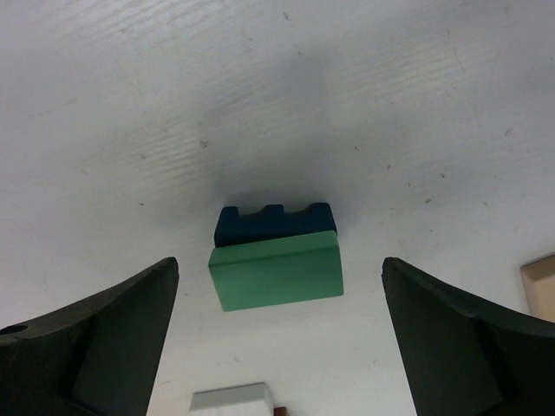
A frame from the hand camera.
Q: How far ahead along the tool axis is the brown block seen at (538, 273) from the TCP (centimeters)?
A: 2.2 cm
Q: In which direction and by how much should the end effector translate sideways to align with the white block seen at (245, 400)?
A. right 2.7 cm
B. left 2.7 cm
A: B.
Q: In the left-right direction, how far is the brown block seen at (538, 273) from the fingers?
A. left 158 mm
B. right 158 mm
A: B.
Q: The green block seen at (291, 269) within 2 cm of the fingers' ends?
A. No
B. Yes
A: B.
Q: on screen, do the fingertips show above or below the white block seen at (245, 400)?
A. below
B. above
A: B.
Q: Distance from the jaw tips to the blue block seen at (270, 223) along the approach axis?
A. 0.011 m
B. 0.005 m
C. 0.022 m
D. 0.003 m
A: C.
